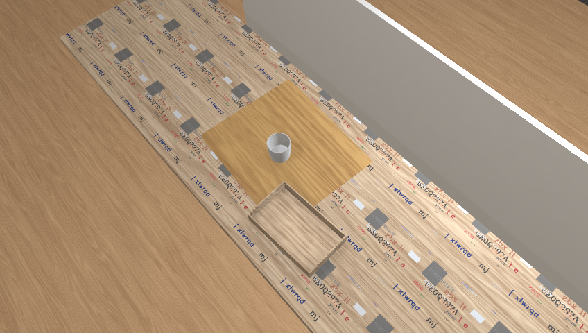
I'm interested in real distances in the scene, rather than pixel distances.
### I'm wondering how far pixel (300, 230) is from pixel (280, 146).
~10.4 in

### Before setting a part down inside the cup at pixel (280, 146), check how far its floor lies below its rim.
~2.2 in

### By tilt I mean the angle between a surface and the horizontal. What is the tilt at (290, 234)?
~0 deg

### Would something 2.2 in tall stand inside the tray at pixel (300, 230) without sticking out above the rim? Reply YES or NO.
NO

